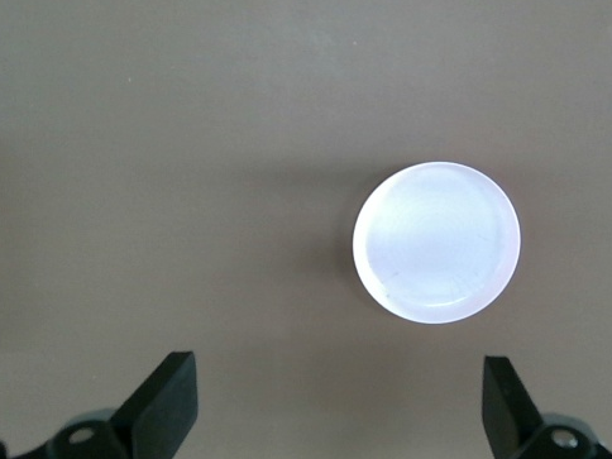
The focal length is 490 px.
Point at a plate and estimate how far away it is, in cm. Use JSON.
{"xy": [436, 232], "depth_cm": 55.2}
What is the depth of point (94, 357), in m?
0.571
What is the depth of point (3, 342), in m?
0.564
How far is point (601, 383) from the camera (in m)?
0.598
